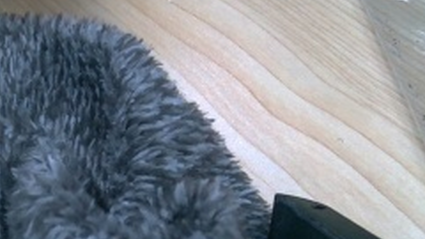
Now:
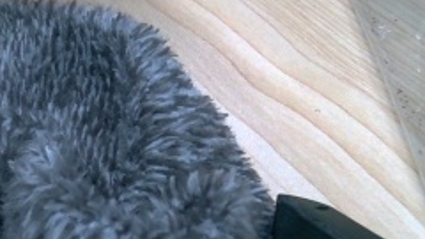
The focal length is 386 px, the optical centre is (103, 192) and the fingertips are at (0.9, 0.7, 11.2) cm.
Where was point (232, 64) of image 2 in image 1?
[250, 91]
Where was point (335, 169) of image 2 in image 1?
[360, 202]
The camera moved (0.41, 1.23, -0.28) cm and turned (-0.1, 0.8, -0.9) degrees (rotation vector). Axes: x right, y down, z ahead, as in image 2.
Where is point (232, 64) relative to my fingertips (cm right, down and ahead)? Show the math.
Same point in image 1: (250, 91)
Lens distortion: small
With the camera's turn undone = (250, 91) rotated by (0.1, -0.8, 0.9) degrees = (245, 93)
Disparity in y = 93 − 64 = 29 px
Pixels from centre = 93 − 192 = -99 px
Depth = (focal length × move down − pixels from centre × move ahead) ÷ disparity = (386 × 1.23 − (-99) × (-0.28)) ÷ 29 = (474.78 − 27.72) ÷ 29 = 447.06 ÷ 29 = 15.4 cm
Right of the camera = (x − centre x) × depth ÷ focal length = (232 − 103) × 15.4 ÷ 386 = 5.1 cm
Down from the camera = (y − centre y) × depth ÷ focal length = (64 − 192) × 15.4 ÷ 386 = -5.1 cm
Offset = (right, down, depth) − fingertips = (5.1, -5.1, 15.4) − (0.9, 0.7, 11.2) = (4.2, -5.8, 4.2) cm
Would closing now pinch that exact spot? no
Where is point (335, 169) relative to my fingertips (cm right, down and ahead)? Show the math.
Same point in image 1: (360, 202)
Lens distortion: small
With the camera's turn undone = (360, 202) rotated by (0.1, -0.8, 0.9) degrees = (352, 205)
Disparity in y = 205 − 169 = 36 px
Pixels from centre = 205 − 192 = 13 px
Depth = (focal length × move down − pixels from centre × move ahead) ÷ disparity = (386 × 1.23 − 13 × (-0.28)) ÷ 36 = (474.78 − (-3.64)) ÷ 36 = 478.42 ÷ 36 = 13.3 cm
Right of the camera = (x − centre x) × depth ÷ focal length = (335 − 103) × 13.3 ÷ 386 = 8.0 cm
Down from the camera = (y − centre y) × depth ÷ focal length = (169 − 192) × 13.3 ÷ 386 = -0.8 cm
Offset = (right, down, depth) − fingertips = (8.0, -0.8, 13.3) − (0.9, 0.7, 11.2) = (7.1, -1.5, 2.1) cm
Would closing now pinch that exact spot? no
